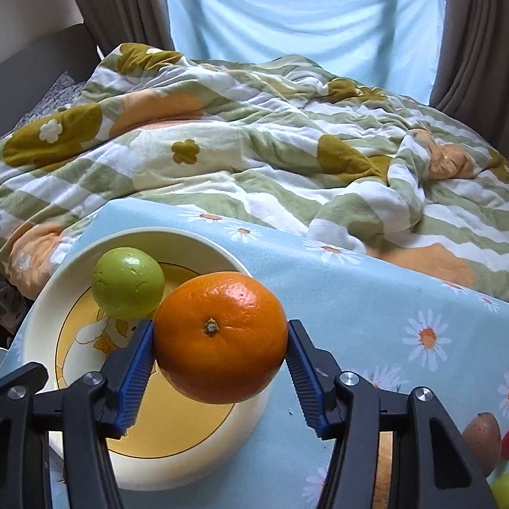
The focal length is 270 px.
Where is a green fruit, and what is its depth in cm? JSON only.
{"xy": [128, 280], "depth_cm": 17.7}
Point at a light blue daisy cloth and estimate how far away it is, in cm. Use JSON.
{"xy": [407, 329], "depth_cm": 18.0}
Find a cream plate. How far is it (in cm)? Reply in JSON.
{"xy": [179, 438], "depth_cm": 15.5}
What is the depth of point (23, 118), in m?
0.795
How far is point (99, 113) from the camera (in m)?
0.620
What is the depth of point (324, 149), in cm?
51.8
